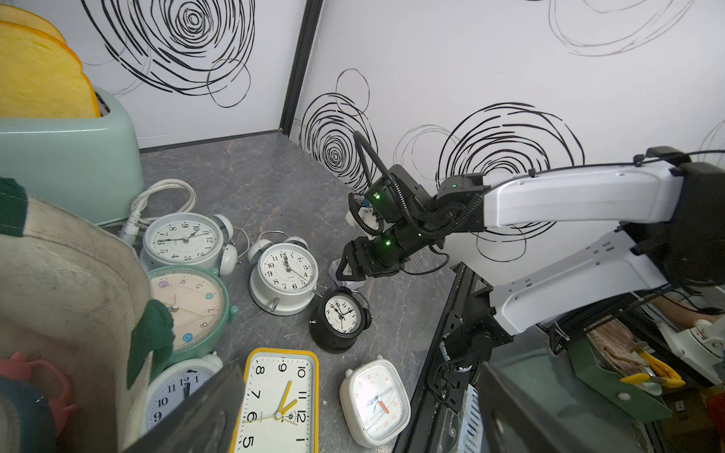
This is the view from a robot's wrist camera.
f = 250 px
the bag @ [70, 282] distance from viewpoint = 219mm
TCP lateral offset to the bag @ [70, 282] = 252mm left
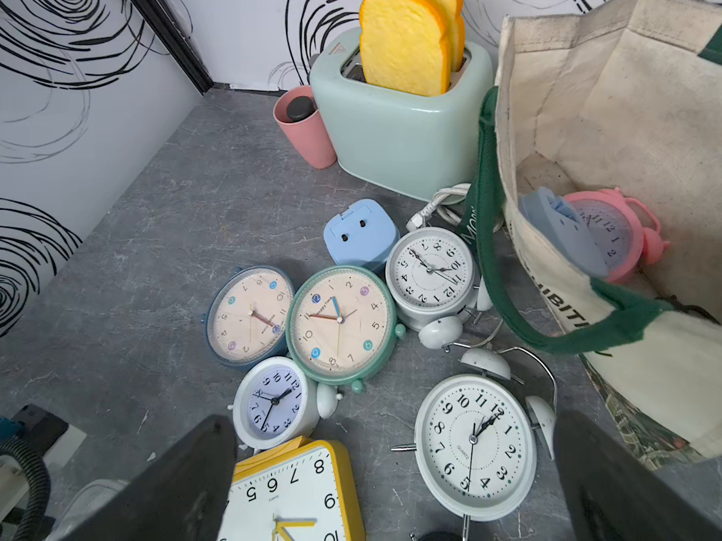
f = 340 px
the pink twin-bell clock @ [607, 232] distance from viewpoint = 374mm
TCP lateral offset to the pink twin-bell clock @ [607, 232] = 233mm right
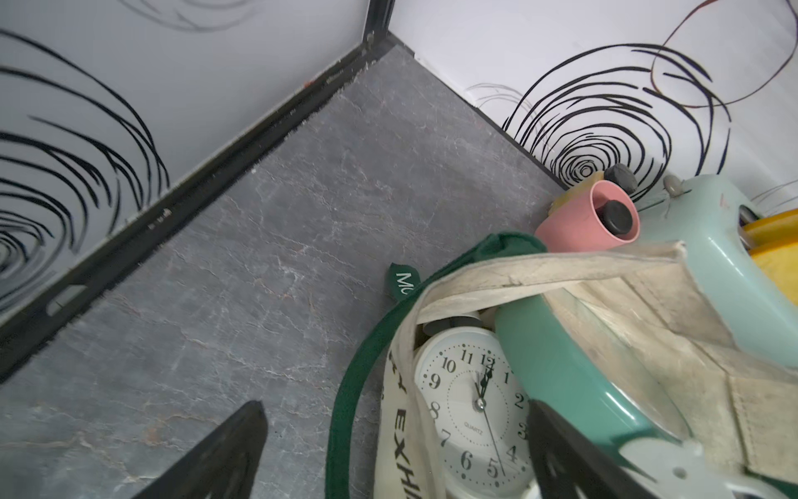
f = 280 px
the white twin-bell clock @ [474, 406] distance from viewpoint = 189mm
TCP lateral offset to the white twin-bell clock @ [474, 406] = 53mm right
